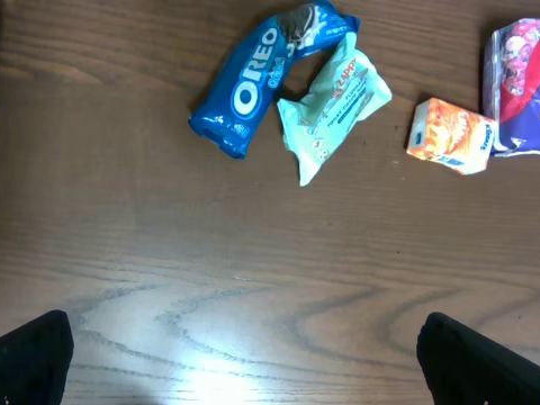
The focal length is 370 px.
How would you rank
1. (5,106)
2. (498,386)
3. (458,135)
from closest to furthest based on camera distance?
(498,386) → (5,106) → (458,135)

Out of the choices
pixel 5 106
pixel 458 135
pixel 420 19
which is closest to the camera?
pixel 5 106

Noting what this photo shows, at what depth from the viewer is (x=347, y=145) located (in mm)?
369

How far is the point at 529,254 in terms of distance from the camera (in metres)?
0.410

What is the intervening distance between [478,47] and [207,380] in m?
0.435

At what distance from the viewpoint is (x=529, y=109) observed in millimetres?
359

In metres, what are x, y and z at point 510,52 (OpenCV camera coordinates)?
(0.230, -0.145, 0.367)

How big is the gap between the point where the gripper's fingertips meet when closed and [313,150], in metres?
0.251

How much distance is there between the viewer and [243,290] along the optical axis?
0.347 m

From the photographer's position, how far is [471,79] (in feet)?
1.298

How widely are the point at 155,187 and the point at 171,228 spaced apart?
0.135ft

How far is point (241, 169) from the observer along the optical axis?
0.347 meters

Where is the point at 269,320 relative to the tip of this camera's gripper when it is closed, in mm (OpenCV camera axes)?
(7, 79, 257)

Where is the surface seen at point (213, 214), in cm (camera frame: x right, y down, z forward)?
(-5.4, 1.1, 34.1)

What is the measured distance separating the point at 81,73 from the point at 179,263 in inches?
7.63

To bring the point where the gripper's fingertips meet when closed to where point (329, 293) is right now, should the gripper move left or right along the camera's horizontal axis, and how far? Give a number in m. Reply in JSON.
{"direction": "right", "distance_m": 0.065}

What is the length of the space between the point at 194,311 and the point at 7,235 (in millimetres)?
179

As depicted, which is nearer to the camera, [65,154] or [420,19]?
[65,154]

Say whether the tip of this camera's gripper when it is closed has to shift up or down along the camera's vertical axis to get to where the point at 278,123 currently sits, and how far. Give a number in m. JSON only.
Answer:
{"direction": "up", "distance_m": 0.110}

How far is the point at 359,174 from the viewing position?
37.1cm

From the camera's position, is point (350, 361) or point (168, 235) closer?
point (168, 235)

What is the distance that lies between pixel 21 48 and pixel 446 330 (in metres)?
0.378

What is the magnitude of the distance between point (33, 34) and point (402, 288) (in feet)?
1.390

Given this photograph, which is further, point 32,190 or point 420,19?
point 420,19

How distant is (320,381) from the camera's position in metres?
0.362

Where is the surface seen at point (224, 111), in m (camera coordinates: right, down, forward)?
(-0.040, -0.078, 0.312)

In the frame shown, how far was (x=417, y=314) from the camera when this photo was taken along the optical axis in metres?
0.383
